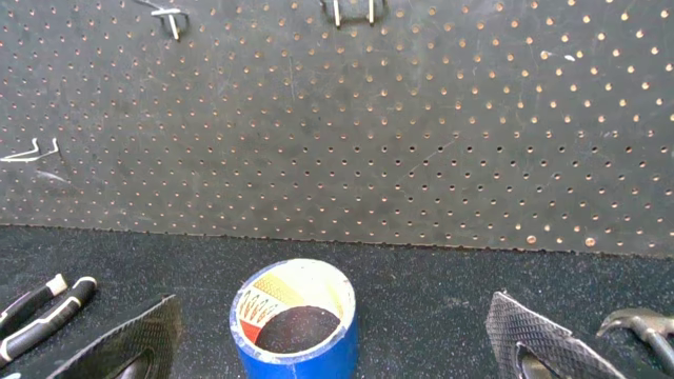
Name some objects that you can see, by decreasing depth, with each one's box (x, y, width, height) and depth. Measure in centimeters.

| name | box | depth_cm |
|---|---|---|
| black pegboard | [0, 0, 674, 255] | 30.2 |
| blue tape roll | [230, 259, 128, 120] | 26.8 |
| metal claw hammer | [597, 308, 77, 68] | 23.9 |

